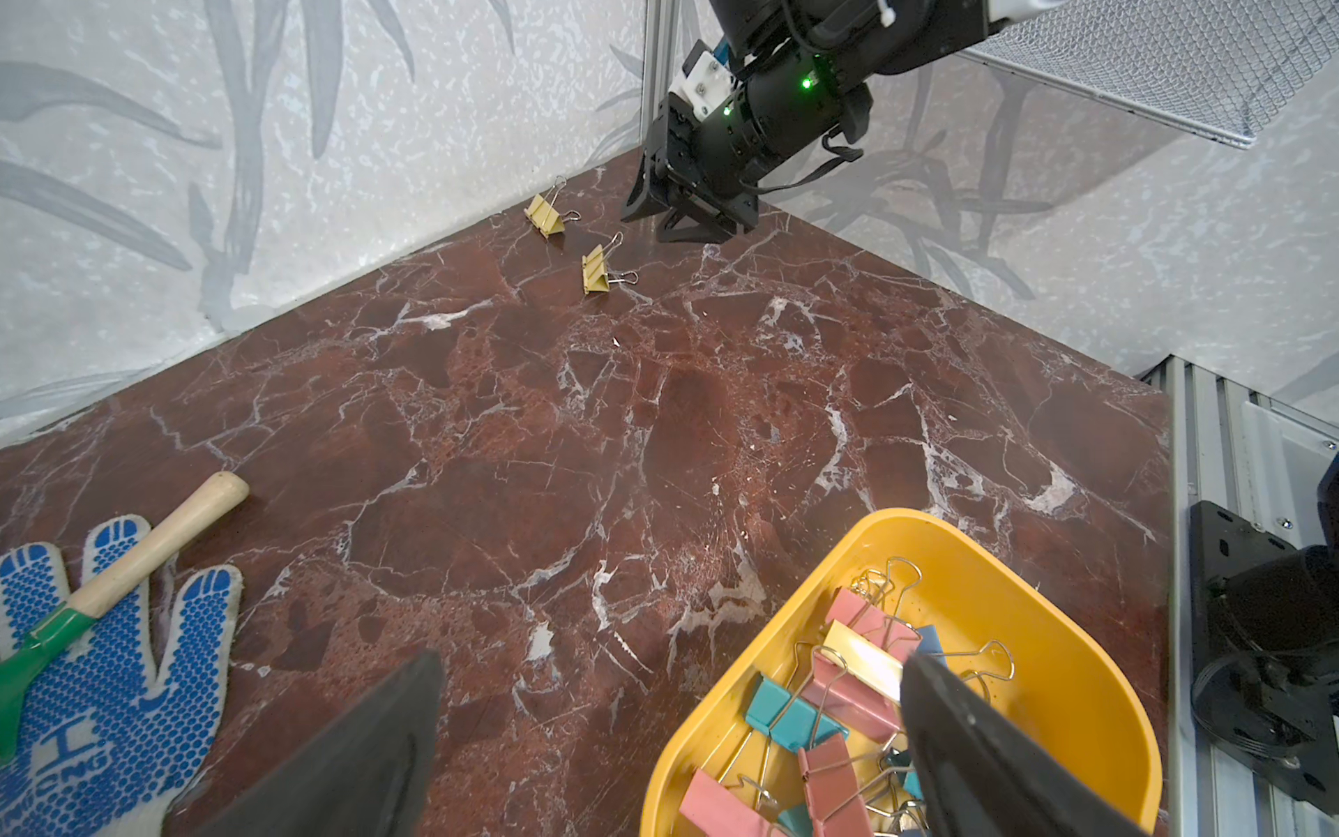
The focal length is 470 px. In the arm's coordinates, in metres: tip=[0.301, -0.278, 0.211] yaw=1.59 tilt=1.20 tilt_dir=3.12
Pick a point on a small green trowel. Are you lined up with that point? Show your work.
Small green trowel: at (144, 550)
Going straight down, the gripper lands at: (629, 790)
Gap right in the picture ≈ -0.287 m
Gap up in the picture ≈ 0.102 m
Picture right, in the arm's axes = (cos(yaw), sin(yaw)) = (cos(1.59), sin(1.59)) = (-0.019, 1.000)
Picture up, in the arm's axes = (-sin(yaw), cos(yaw)) = (-1.000, -0.019)
Move = gap right × picture right + gap up × picture up = -0.287 × (-0.019, 1.000) + 0.102 × (-1.000, -0.019) = (-0.097, -0.289) m
Goal = tip + move = (0.301, -0.278) + (-0.097, -0.289) = (0.204, -0.567) m
Length of the move = √((-0.097)² + (-0.289)²) = 0.305 m
Lined up (within 0.02 m)? 0.305 ≥ 0.02, so no
